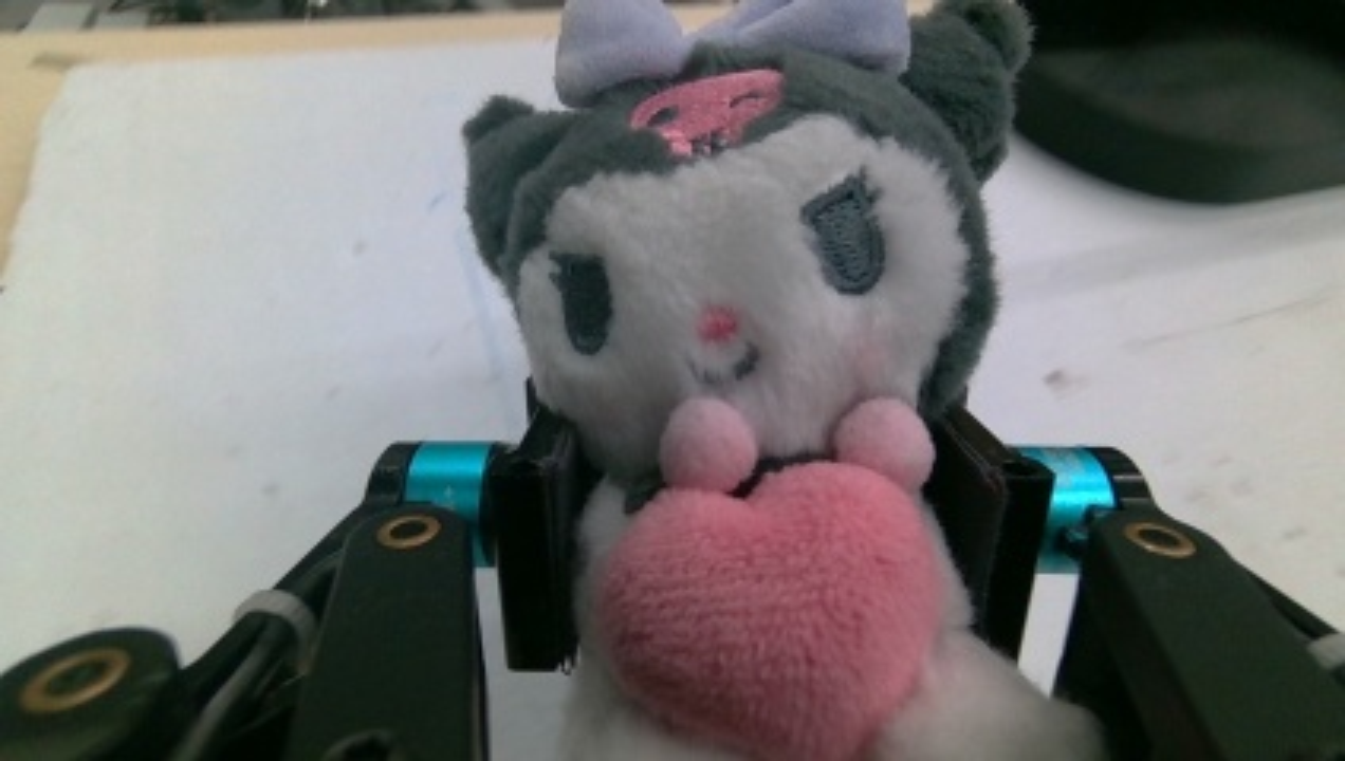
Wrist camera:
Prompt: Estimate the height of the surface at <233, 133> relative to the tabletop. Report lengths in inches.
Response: It's 0.0 in up.

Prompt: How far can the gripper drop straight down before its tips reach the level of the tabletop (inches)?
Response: The drop is 2.7 in.

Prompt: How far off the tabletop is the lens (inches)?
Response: The camera is at 6.3 in.

